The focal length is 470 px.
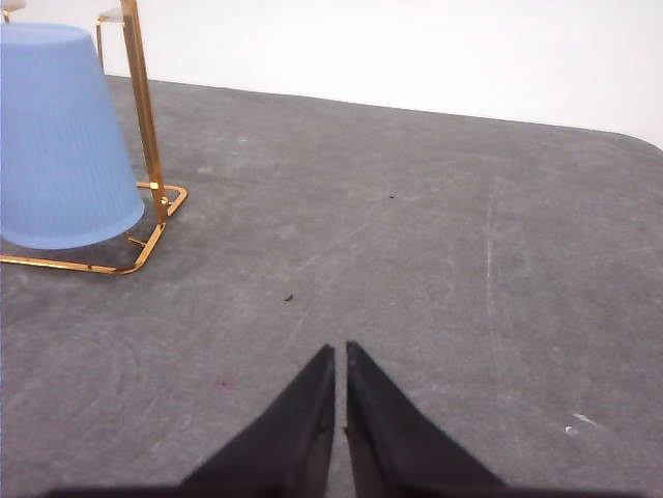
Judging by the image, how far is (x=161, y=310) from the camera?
0.965ft

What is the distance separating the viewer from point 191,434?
22.6 cm

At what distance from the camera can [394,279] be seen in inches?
13.49

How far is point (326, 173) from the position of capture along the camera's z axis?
482 mm

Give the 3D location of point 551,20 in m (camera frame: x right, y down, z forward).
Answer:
(0.269, -0.289, 0.599)

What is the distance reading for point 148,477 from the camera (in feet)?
0.68

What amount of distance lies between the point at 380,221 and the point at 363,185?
0.07 m

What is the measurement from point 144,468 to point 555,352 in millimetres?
240

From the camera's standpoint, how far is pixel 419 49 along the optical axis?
2.079ft

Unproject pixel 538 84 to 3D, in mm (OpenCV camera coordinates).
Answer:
(270, -223, 643)

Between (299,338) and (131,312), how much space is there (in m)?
0.10

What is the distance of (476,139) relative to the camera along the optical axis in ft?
2.00

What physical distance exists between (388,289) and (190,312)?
0.442ft

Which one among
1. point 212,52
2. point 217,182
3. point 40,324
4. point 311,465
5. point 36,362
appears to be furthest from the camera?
point 212,52

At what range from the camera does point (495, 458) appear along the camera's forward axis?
230 millimetres

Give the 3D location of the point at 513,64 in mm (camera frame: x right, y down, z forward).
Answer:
(232, -245, 632)

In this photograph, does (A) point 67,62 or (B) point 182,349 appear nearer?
(A) point 67,62

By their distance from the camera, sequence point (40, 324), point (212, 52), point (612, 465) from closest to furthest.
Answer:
point (612, 465), point (40, 324), point (212, 52)

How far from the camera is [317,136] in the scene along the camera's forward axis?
1.851 feet

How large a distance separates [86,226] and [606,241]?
1.339ft

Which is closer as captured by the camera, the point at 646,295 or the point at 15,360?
the point at 15,360

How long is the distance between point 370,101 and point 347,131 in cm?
11.5

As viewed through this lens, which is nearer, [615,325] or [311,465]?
[311,465]
